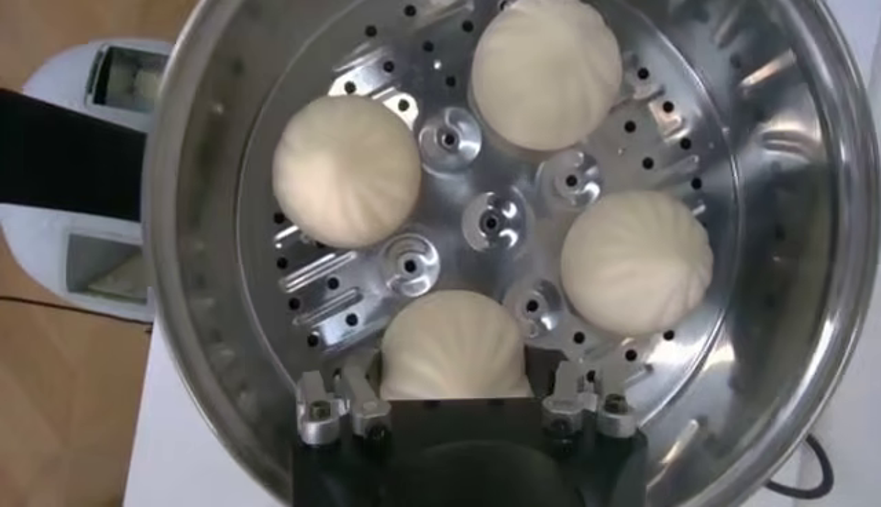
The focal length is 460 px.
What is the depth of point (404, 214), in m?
0.226
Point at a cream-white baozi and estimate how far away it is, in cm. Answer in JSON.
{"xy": [638, 254], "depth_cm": 22.2}
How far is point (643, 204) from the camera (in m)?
0.228
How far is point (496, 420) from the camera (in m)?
0.160
